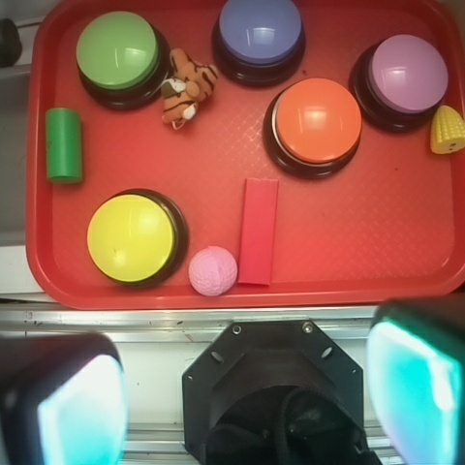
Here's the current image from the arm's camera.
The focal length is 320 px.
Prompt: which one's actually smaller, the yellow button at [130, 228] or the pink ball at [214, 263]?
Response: The pink ball.

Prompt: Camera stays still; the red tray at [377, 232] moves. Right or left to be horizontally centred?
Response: Left.

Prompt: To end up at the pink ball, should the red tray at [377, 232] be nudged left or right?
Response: Left.

